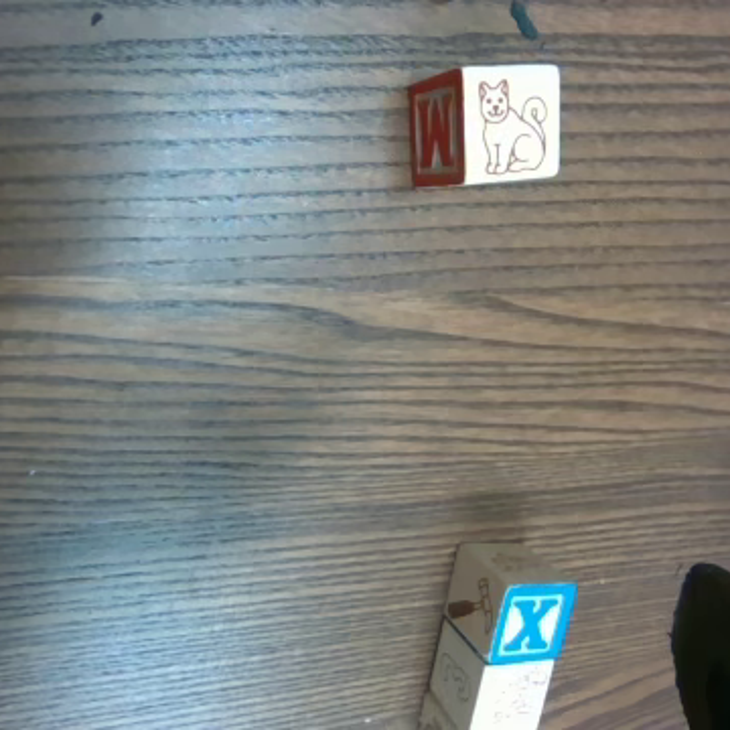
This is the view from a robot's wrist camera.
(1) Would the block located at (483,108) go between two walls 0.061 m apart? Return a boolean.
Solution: True
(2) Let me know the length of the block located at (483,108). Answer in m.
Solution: Roughly 0.042 m
